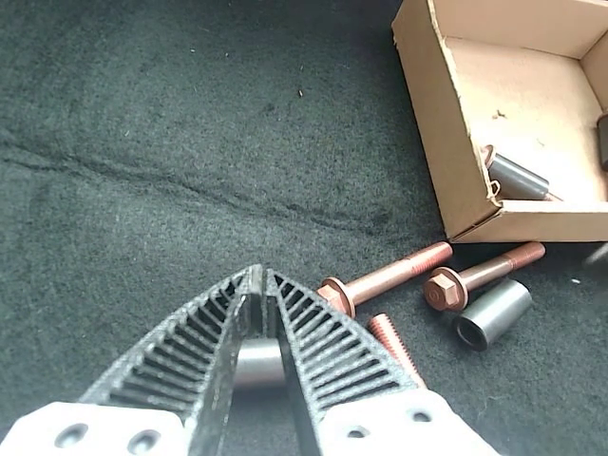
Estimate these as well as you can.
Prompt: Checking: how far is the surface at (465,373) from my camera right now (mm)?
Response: 176 mm

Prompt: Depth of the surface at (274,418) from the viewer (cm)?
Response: 14.9 cm

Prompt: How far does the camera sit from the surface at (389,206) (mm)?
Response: 203 mm

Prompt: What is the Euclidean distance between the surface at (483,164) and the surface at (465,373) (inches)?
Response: 3.4 in

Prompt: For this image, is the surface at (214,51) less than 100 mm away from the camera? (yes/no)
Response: no

